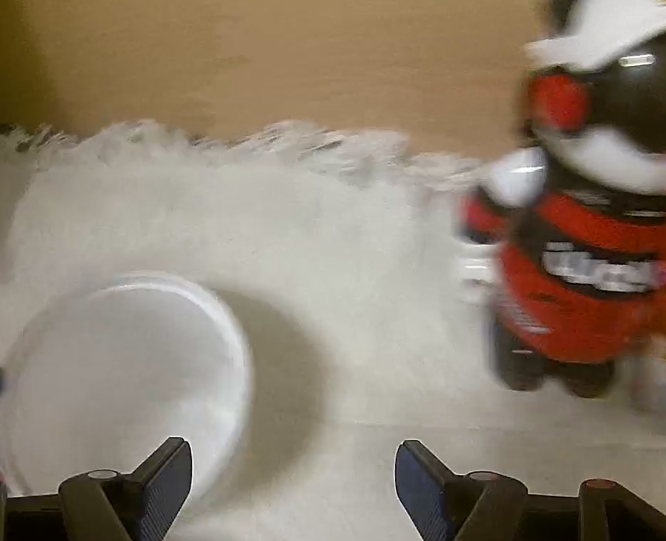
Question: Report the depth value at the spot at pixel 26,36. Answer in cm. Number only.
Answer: 31.9

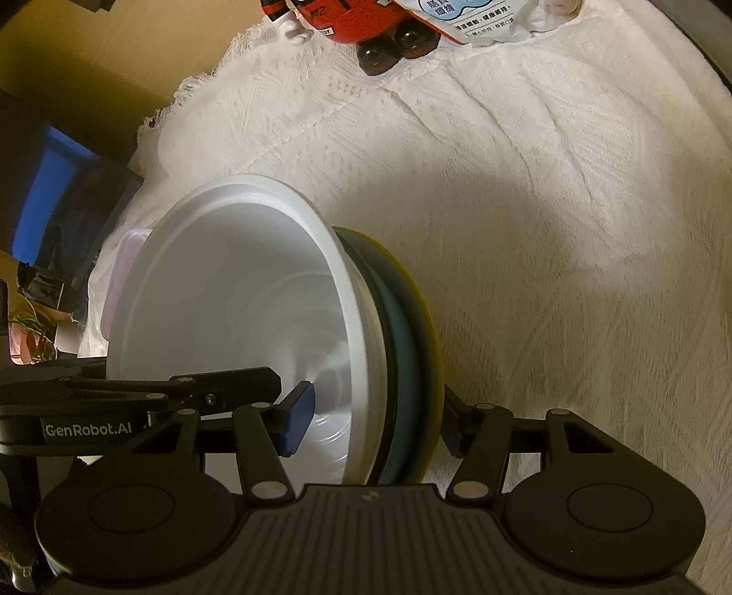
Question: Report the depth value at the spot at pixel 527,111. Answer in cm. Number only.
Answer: 18.0

